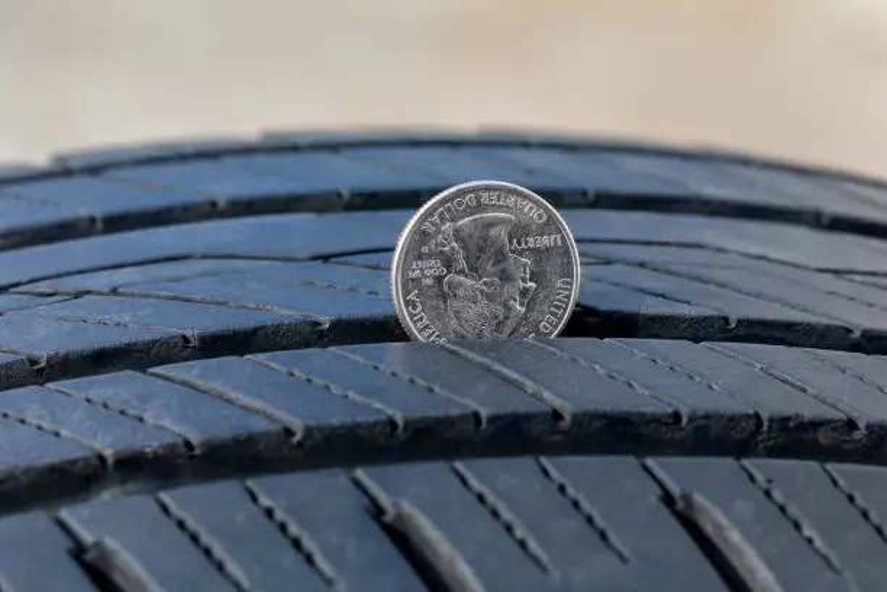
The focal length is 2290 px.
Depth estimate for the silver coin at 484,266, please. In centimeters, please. 29.5 cm.
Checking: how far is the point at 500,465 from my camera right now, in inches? 11.0 in.
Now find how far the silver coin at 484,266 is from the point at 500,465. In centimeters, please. 2.9 cm.
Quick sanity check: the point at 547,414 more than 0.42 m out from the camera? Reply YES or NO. NO.
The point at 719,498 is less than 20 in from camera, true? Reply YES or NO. YES.
